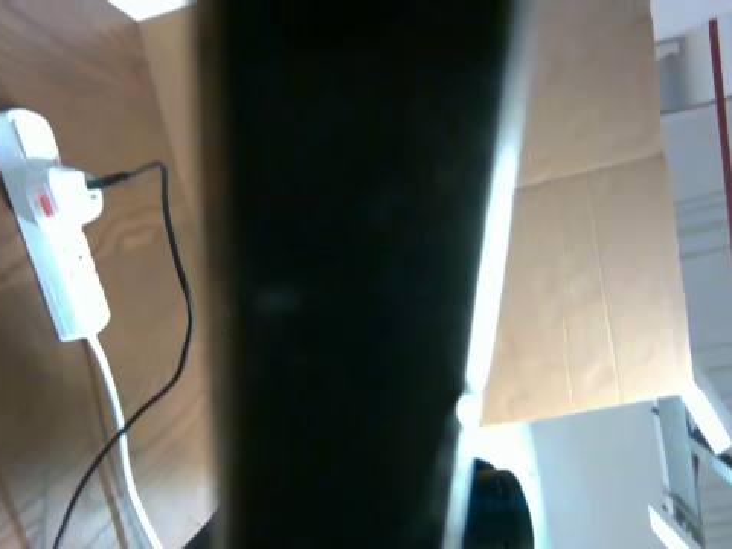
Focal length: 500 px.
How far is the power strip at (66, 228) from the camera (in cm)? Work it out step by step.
Real span ≈ 20.3 cm
Endpoints: (24, 108), (102, 328)
Span in the image = sqrt((102 - 24)^2 + (328 - 108)^2) = 233 px
Depth = focal length * real span / span in the image = 500 * 20.3 / 233 = 43.6 cm
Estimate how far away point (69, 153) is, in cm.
52.6
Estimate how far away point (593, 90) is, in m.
0.74
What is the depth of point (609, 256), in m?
0.79
